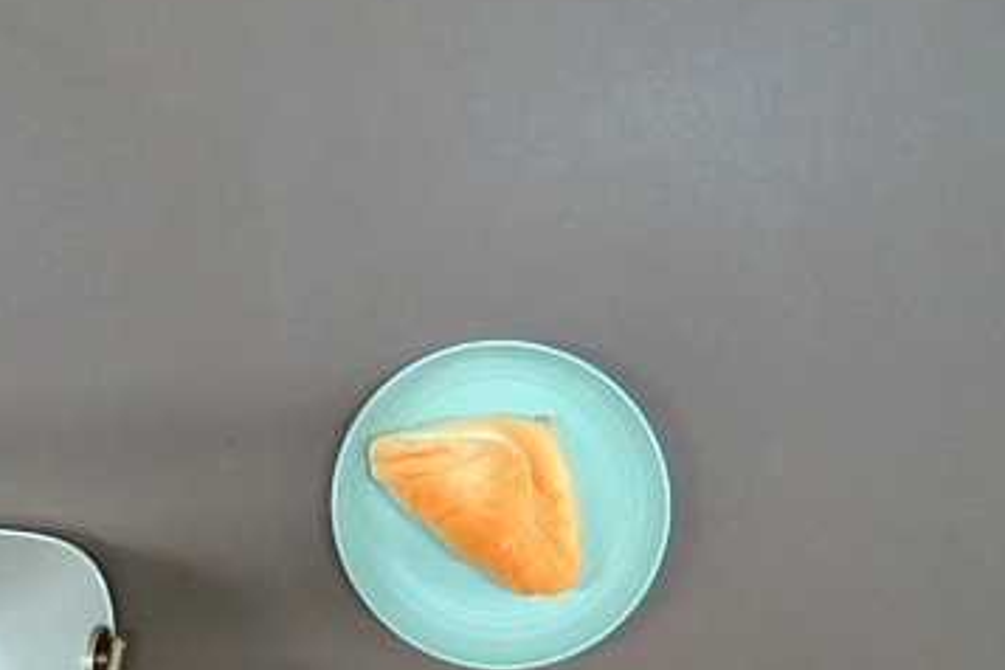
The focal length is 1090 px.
The green plate lies at roughly 661 mm from the camera.
The green plate is roughly 199 mm across.
